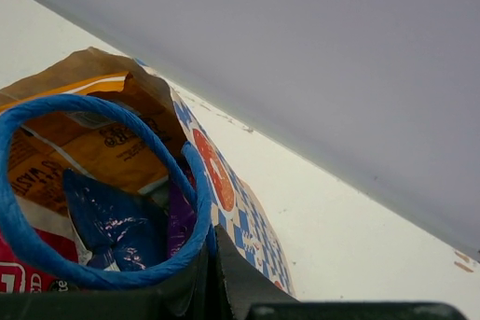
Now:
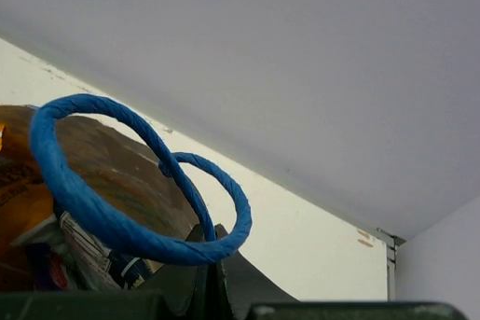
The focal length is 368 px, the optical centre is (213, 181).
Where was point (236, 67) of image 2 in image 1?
[324, 65]
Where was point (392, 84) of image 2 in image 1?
out of view
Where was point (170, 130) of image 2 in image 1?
[250, 129]
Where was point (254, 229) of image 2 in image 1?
[333, 239]
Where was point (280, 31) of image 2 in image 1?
[377, 26]
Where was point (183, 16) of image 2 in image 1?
[270, 11]
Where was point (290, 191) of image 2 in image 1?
[376, 201]
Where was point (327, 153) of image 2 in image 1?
[423, 162]
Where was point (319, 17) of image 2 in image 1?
[426, 9]
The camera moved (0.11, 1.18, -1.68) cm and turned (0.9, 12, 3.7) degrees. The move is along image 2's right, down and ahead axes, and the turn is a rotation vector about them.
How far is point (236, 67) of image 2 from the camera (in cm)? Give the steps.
Match in image 1: (324, 65)
Lens distortion: small
Without the rotation = (324, 65) rotated by (-0.9, -12, -3.7) degrees = (236, 71)
Parallax in y = 71 - 67 = 4 px, too small to triangulate
Estimated depth ~ 57.8 cm
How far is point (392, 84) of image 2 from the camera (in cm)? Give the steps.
Match in image 1: out of view, so can't triangulate
Estimated depth ~ 51.8 cm
